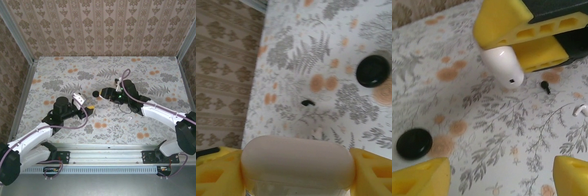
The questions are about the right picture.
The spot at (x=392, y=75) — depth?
405 millimeters
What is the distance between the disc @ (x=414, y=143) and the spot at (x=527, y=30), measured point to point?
231 millimeters
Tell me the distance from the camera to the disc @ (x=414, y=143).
269 millimeters
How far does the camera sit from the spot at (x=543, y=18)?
88 millimeters
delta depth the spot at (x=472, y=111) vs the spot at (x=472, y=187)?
88 millimeters
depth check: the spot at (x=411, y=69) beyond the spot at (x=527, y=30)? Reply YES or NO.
YES
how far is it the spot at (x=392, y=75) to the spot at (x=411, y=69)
39 millimeters
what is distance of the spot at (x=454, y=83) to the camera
387 millimeters
